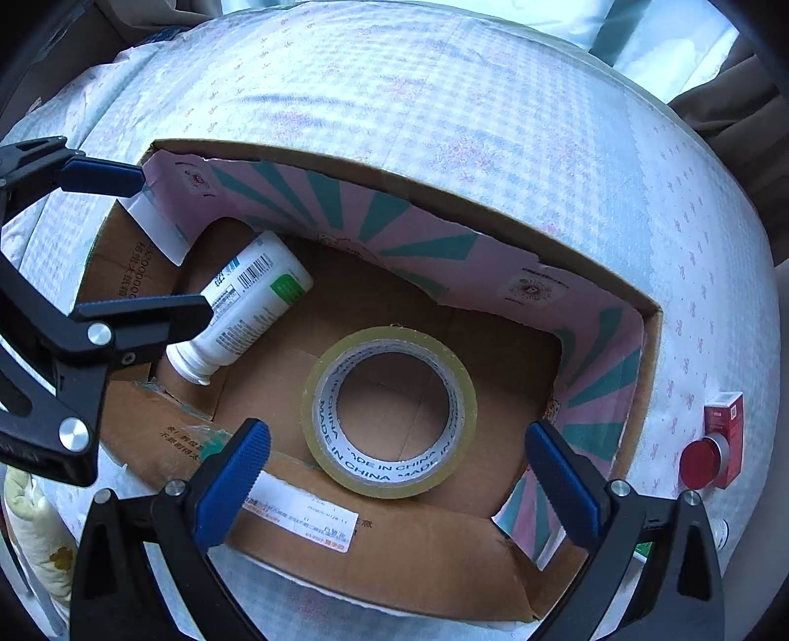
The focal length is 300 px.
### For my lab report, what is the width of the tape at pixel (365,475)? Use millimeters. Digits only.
94

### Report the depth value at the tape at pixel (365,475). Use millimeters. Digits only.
156

